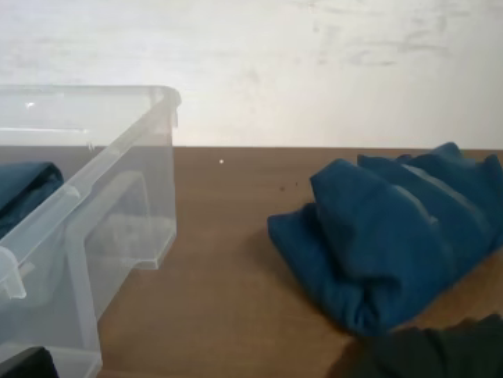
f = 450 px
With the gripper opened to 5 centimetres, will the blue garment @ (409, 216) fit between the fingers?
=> no
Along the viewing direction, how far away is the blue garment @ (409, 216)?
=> 12.0 inches
